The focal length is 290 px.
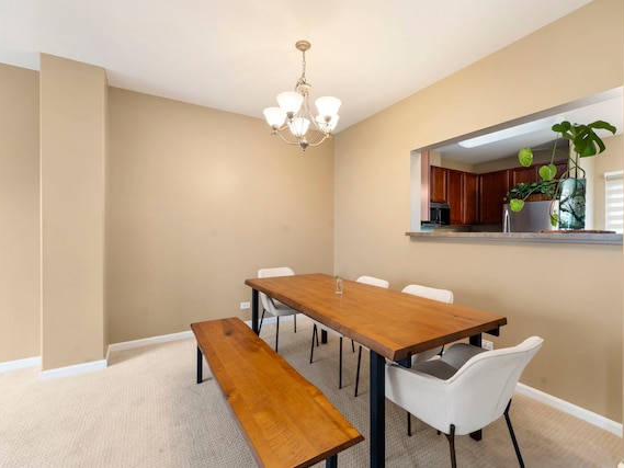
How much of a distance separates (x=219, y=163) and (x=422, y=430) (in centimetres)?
325

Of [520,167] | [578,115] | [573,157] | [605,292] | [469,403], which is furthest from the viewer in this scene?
[520,167]

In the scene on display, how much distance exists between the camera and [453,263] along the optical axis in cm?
265

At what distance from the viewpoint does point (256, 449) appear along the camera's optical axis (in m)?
1.01

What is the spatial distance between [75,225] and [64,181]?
374 millimetres

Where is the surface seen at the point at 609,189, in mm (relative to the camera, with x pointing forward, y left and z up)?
(3462, -3727, 562)

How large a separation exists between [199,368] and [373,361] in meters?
1.62

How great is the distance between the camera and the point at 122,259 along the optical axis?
10.0ft

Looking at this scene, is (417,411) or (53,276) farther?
(53,276)

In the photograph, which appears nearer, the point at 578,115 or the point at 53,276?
the point at 53,276

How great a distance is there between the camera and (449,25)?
198cm

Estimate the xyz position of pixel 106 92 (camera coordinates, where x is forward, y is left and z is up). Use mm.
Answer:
(2878, 1985, 1375)

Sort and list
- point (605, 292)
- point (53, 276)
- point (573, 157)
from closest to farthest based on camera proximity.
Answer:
point (605, 292)
point (53, 276)
point (573, 157)

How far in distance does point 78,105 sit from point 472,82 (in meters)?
3.39

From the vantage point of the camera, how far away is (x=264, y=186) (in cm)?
381

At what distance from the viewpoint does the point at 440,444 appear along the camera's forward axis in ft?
5.34

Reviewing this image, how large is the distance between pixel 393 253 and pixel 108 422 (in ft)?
9.29

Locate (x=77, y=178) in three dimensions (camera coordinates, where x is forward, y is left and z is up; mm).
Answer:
(2542, 2000, 478)

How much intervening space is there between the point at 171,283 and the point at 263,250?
1128 millimetres

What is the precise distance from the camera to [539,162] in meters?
4.24

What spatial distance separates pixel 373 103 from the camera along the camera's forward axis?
324cm

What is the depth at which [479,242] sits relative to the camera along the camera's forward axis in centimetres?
242

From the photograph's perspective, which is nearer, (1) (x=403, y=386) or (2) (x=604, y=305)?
(1) (x=403, y=386)
